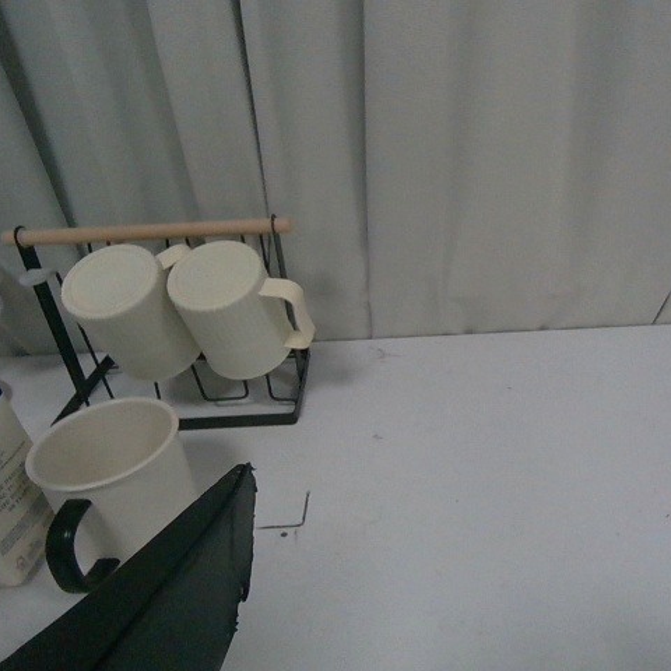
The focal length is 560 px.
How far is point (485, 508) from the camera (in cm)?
43.1
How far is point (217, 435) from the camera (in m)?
0.512
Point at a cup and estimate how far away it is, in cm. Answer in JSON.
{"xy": [222, 292], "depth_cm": 42.0}
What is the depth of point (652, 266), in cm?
60.2
